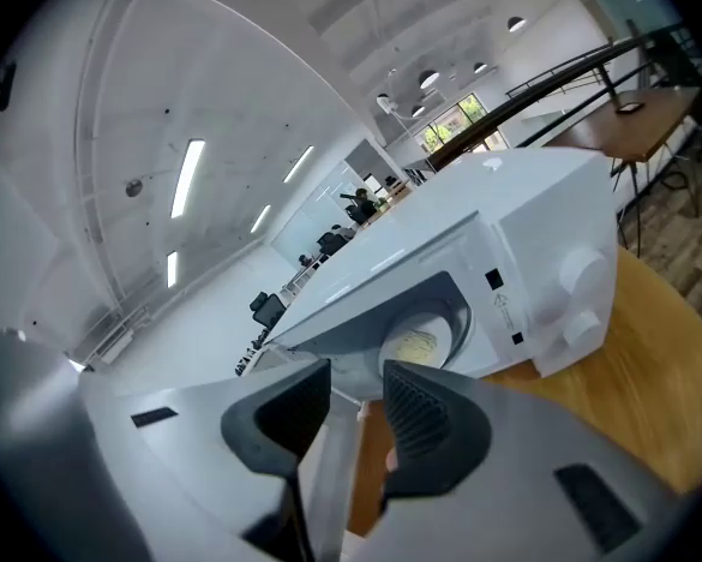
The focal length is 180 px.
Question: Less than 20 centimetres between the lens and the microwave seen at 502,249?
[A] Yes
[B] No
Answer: A

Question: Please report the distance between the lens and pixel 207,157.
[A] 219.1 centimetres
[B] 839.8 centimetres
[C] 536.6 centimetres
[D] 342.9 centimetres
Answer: A

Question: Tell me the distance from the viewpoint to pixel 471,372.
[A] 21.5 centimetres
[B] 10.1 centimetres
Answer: A

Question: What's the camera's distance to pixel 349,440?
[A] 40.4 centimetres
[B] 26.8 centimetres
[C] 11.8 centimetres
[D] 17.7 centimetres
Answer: B

